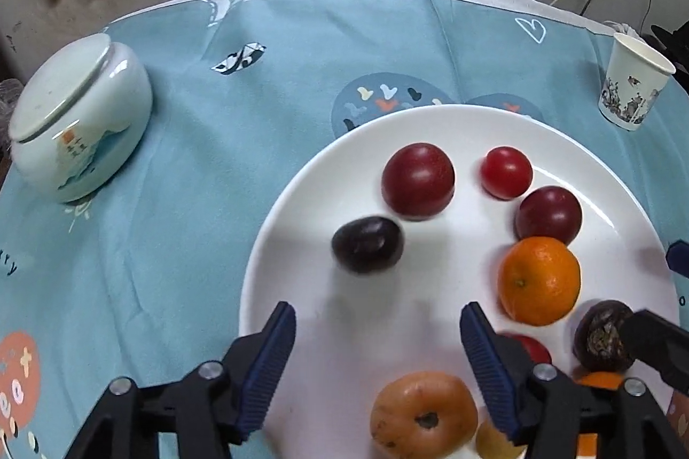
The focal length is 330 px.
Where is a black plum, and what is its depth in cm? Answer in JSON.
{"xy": [368, 243], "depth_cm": 15.0}
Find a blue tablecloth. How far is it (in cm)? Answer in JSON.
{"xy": [163, 258], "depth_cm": 16.4}
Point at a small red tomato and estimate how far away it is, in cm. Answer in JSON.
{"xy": [507, 172], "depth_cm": 17.7}
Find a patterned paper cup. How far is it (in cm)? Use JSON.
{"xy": [633, 81], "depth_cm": 20.9}
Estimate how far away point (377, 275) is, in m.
0.170
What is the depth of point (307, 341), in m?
0.148
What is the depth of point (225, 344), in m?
0.148
